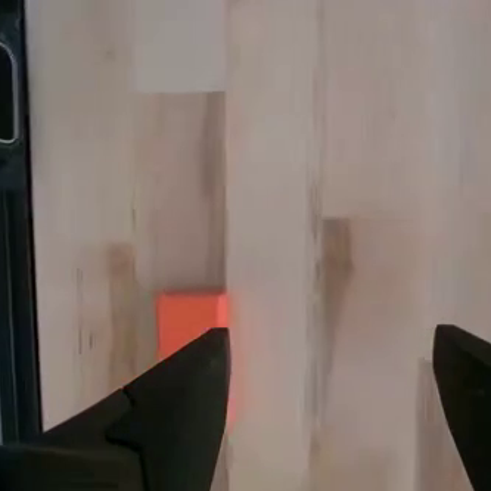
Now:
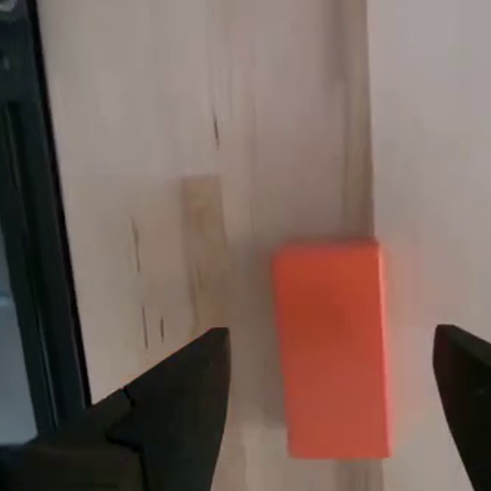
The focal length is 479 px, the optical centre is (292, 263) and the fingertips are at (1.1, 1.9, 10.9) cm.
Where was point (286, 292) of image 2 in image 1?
[167, 321]
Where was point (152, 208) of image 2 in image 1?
[90, 263]
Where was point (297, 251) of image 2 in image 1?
[174, 295]
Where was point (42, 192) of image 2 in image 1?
[21, 247]
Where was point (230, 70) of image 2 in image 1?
[143, 179]
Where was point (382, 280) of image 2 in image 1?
[231, 318]
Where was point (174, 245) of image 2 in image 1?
[103, 287]
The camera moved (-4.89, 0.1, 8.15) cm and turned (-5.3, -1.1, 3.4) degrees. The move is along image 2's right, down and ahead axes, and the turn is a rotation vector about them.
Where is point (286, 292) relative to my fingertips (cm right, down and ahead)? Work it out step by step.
Match in image 1: (167, 321)
Lens distortion: small
Corrected for the turn = (167, 321) rotated by (5.3, 1.1, -3.4) degrees = (180, 283)
Disparity in x = 180 − 286 = -106 px
Pixels from centre = 180 − 292 = -112 px
Depth = (focal length × move right − pixels from centre × move ahead) / disparity = (479 × (-4.89) − (-112) × 8.15) / (-106) = (-2342.31 − (-912.8)) / (-106) = -1429.51 / (-106) = 13.5 cm
Right of the camera = (x − centre x) × depth / focal length = (286 − 292) × 13.5 / 479 = -0.2 cm
Down from the camera = (y − centre y) × depth / focal length = (292 − 263) × 13.5 / 479 = 0.8 cm
From the fingertips = (right, down, depth) − fingertips = (-0.2, 0.8, 13.5) − (1.1, 1.9, 10.9) = (-1.3, -1.1, 2.6) cm
Would the fingertips close on that exact spot? no
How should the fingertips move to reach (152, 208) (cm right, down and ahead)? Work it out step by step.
Match in image 1: (90, 263)
Lens distortion: small
Corrected for the turn = (90, 263) rotated by (5.3, 1.1, -3.4) degrees = (99, 230)
Disparity in x = 99 − 152 = -53 px
Pixels from centre = 99 − 292 = -193 px
Depth = (focal length × move right − pixels from centre × move ahead) / disparity = (479 × (-4.89) − (-193) × 8.15) / (-53) = (-2342.31 − (-1572.95)) / (-53) = -769.36 / (-53) = 14.5 cm
Right of the camera = (x − centre x) × depth / focal length = (152 − 292) × 14.5 / 479 = -4.2 cm
Down from the camera = (y − centre y) × depth / focal length = (208 − 263) × 14.5 / 479 = -1.7 cm
From the fingertips = (right, down, depth) − fingertips = (-4.2, -1.7, 14.5) − (1.1, 1.9, 10.9) = (-5.3, -3.6, 3.6) cm
Would the fingertips close on that exact spot? no
